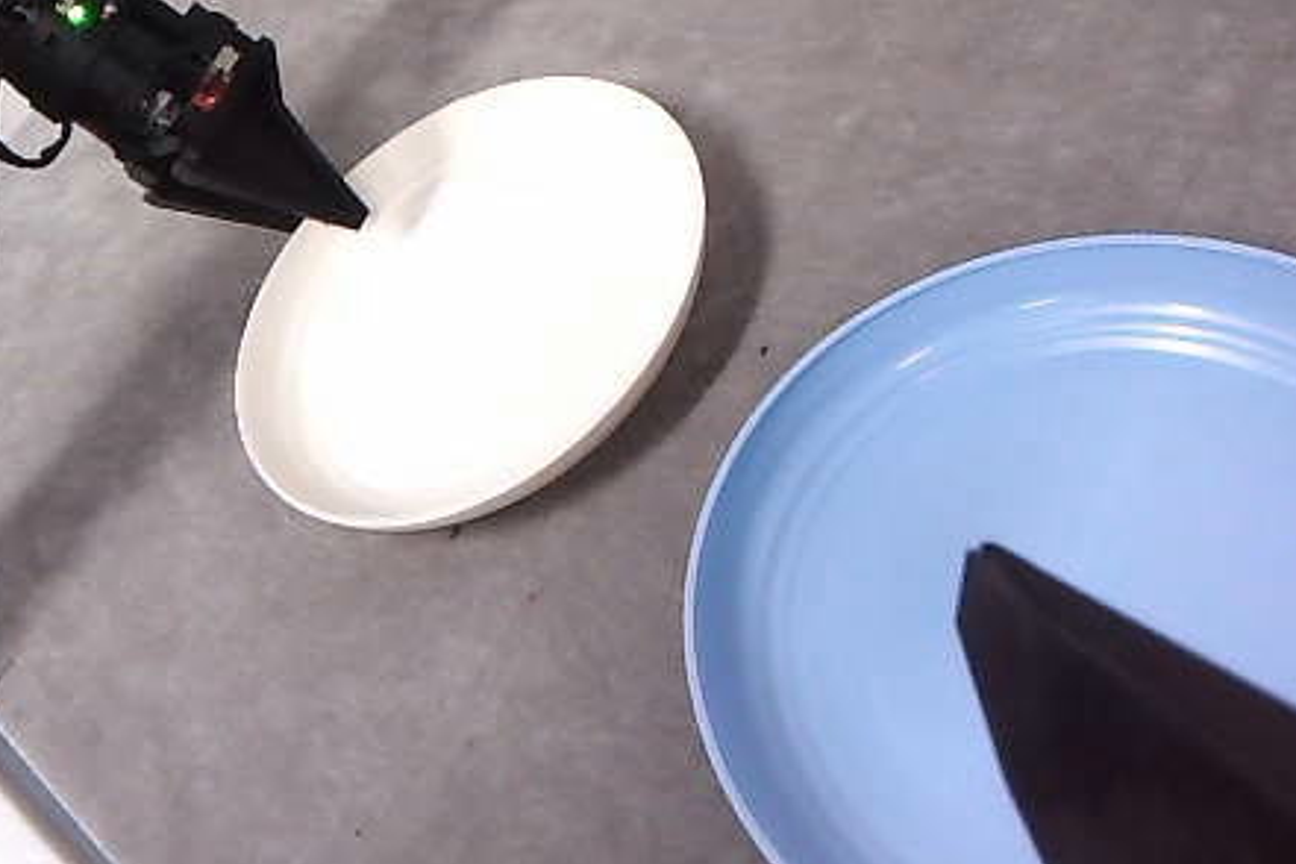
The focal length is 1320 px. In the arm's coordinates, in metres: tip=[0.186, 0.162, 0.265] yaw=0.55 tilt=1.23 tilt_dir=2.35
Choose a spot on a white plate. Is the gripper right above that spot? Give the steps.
White plate: at (439, 357)
Where the gripper would land: below the image
Error right in the image ≈ -0.150 m
Error up in the image ≈ 0.263 m
Image right, in the arm's axes = (cos(yaw), sin(yaw)) = (cos(0.55), sin(0.55)) = (0.853, 0.523)
Image up, in the arm's axes = (-sin(yaw), cos(yaw)) = (-0.523, 0.853)
Move = error right * image right + error up * image up = -0.150 * (0.853, 0.523) + 0.263 * (-0.523, 0.853) = (-0.265, 0.146) m
Target = tip + move = (0.186, 0.162) + (-0.265, 0.146) = (-0.079, 0.308) m
Distance to move = sqrt((-0.265)^2 + 0.146^2) = 0.303 m
Lined up (within 0.02 m)? 0.303 >= 0.02, so no
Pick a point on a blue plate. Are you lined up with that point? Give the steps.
Blue plate: at (1150, 415)
Where the gripper would land: below the image
Error right in the image ≈ 0.064 m
Error up in the image ≈ 0.159 m
Image right, in the arm's axes = (cos(yaw), sin(yaw)) = (cos(0.55), sin(0.55)) = (0.853, 0.523)
Image up, in the arm's axes = (-sin(yaw), cos(yaw)) = (-0.523, 0.853)
Move = error right * image right + error up * image up = 0.064 * (0.853, 0.523) + 0.159 * (-0.523, 0.853) = (-0.029, 0.169) m
Target = tip + move = (0.186, 0.162) + (-0.029, 0.169) = (0.157, 0.331) m
Distance to move = sqrt((-0.029)^2 + 0.169^2) = 0.171 m
Lined up (within 0.02 m)? 0.171 >= 0.02, so no
